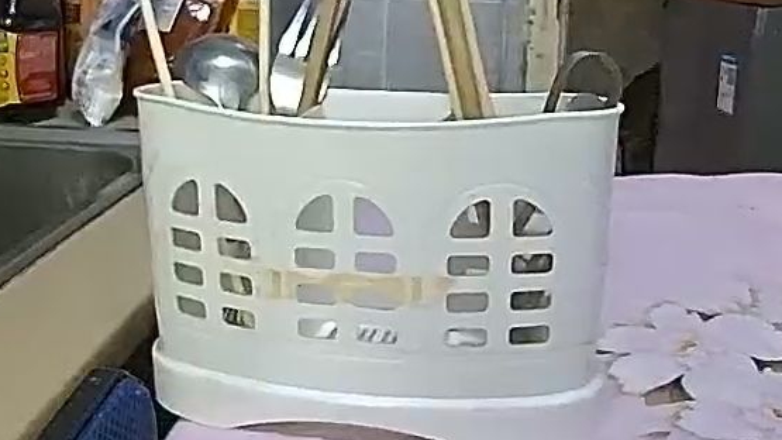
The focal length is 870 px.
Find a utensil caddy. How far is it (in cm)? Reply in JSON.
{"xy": [386, 264], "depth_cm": 29.4}
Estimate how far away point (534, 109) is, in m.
0.343
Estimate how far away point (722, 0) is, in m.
1.480
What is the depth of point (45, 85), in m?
0.791
